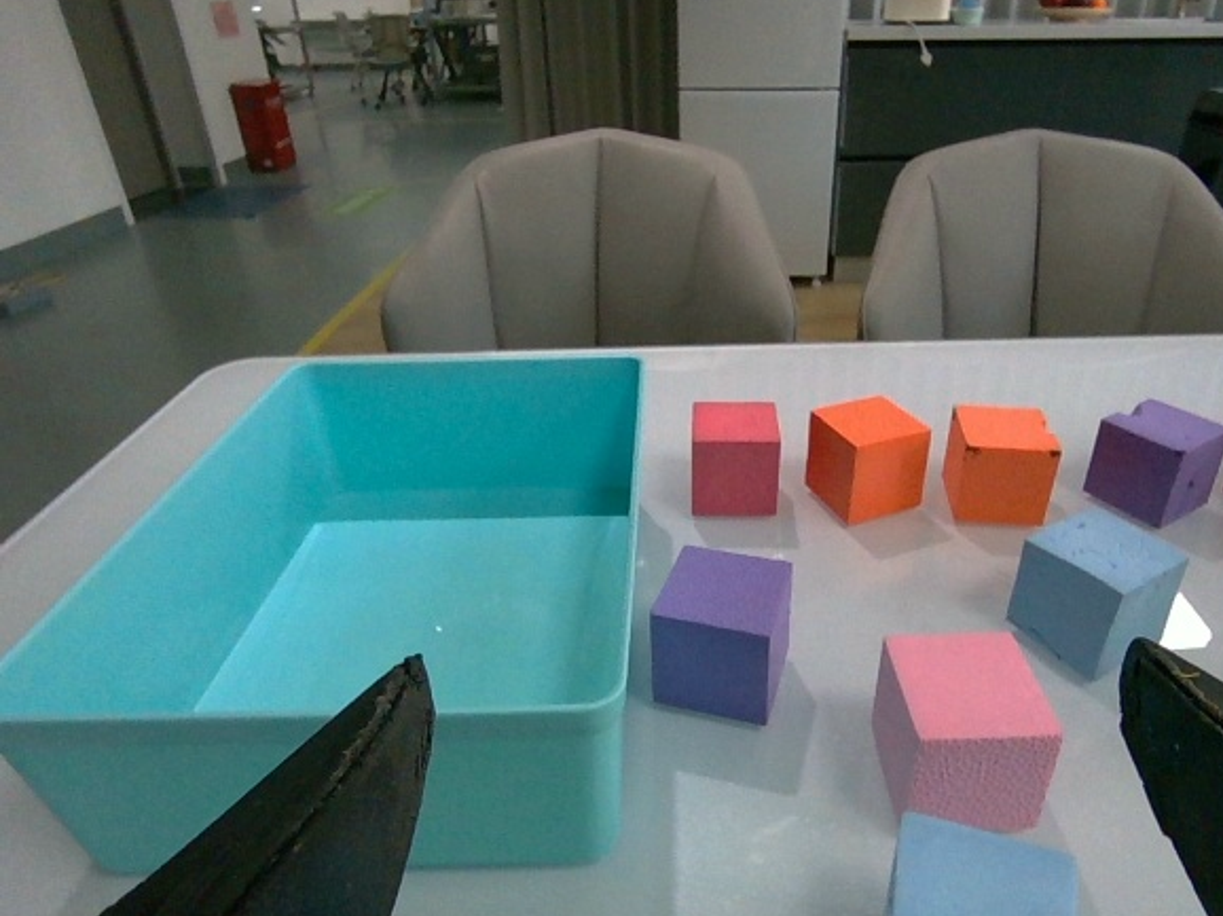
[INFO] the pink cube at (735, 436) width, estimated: 5.7 cm
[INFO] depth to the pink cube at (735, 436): 55.7 cm
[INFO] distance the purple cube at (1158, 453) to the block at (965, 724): 30.7 cm
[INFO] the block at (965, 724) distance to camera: 33.8 cm
